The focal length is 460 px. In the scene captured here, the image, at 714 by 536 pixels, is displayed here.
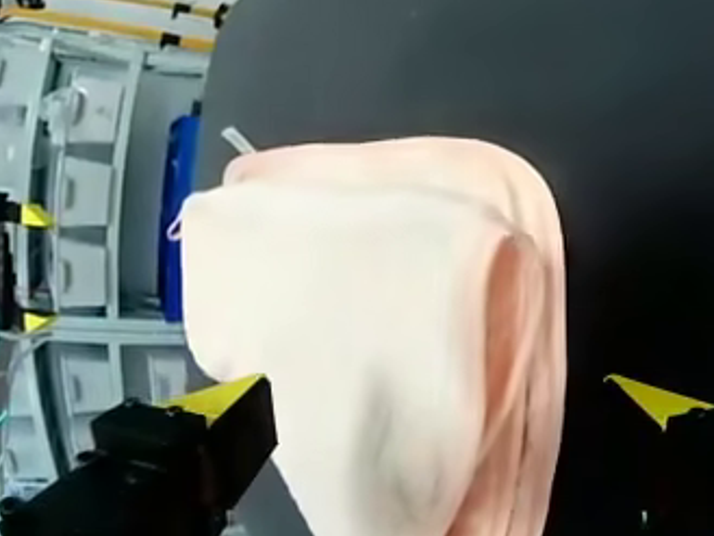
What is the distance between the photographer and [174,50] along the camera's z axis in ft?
5.889

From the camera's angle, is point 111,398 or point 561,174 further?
point 111,398

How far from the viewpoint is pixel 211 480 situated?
0.082 m

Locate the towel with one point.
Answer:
(367, 343)

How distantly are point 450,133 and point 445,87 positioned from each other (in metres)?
0.020

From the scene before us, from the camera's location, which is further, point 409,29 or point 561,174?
point 409,29

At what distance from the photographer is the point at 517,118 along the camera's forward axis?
135mm

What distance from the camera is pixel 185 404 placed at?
95 millimetres

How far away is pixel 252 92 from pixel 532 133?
37.4 centimetres

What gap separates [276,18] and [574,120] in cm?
36.9

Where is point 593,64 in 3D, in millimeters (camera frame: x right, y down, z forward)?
(66, -58, 108)

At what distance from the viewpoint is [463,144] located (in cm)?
15.5

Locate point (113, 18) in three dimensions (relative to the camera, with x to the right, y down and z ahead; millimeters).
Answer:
(-1246, -1144, 1759)

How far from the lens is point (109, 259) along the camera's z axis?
1.981 metres

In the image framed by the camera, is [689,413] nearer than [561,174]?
Yes

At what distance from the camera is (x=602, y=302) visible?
0.109 meters

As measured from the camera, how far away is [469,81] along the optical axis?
155mm

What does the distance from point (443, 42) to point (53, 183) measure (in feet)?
7.165
